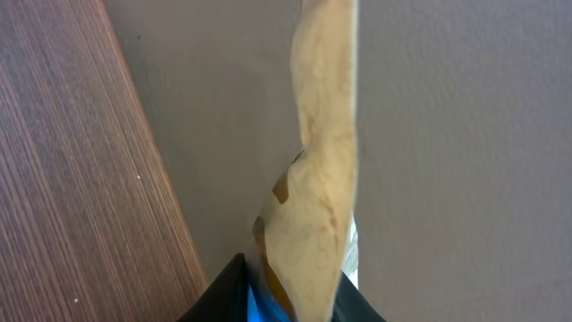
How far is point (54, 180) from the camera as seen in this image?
17.3 cm

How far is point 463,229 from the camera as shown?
0.211 m

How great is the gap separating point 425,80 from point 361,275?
0.160 metres

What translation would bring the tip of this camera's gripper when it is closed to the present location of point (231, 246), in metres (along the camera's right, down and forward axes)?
(-0.047, 0.045, 0.173)

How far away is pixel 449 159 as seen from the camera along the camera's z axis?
0.213m

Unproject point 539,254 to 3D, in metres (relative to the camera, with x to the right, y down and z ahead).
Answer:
(0.177, 0.065, 0.198)

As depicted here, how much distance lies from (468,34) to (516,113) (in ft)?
0.211

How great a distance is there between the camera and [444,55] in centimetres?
21.0

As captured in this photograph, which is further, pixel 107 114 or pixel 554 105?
pixel 107 114

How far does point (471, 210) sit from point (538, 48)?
0.118m

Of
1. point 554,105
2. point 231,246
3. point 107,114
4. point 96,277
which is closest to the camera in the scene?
point 96,277

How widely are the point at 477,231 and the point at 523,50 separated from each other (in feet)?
0.424

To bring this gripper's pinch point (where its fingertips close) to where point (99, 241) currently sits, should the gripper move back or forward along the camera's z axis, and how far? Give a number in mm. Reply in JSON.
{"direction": "forward", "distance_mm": 88}

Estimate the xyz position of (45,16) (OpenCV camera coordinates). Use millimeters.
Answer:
(-177, -107, 214)

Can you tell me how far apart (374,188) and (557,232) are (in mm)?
121

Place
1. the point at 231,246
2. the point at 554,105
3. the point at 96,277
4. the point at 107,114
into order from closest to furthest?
the point at 96,277 < the point at 554,105 < the point at 107,114 < the point at 231,246

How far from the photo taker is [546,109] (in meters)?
0.194

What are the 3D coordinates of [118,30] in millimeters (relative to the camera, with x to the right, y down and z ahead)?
(-166, -130, 290)

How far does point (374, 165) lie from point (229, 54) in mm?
159

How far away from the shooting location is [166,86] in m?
0.280

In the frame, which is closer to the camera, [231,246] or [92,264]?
[92,264]

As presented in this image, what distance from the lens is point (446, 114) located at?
212 mm

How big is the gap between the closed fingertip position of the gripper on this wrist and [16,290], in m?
0.137

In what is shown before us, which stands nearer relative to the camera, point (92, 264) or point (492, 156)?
point (92, 264)

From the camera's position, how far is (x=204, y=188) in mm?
273

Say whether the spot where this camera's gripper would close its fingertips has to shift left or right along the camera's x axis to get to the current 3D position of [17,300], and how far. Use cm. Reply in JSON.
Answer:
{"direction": "left", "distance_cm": 12.6}

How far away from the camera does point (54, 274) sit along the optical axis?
0.153m
